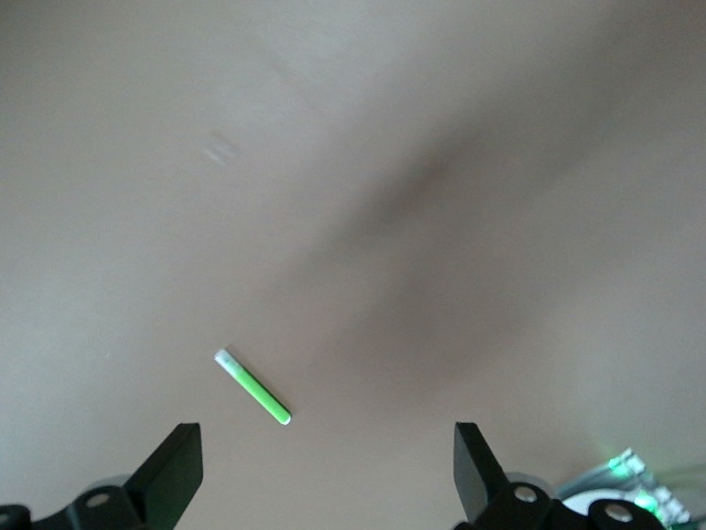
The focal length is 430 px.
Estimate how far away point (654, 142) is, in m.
0.41
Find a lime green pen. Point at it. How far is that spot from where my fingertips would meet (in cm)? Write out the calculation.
Where the fingertips would meet: at (329, 431), depth ≈ 16.4 cm
Lime green pen: at (254, 388), depth ≈ 53.7 cm
Forward = object depth - fingertip depth = 53.7 - 16.4 = 37.3 cm
Right of the fingertips ≈ -11.8 cm
Down from the fingertips ≈ 8.7 cm
Straight-line distance = √(forward² + right² + down²) = √(37.3² + (-11.8)² + 8.7²) = 40.1 cm
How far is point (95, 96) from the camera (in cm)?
40.4
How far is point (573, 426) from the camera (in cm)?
56.0
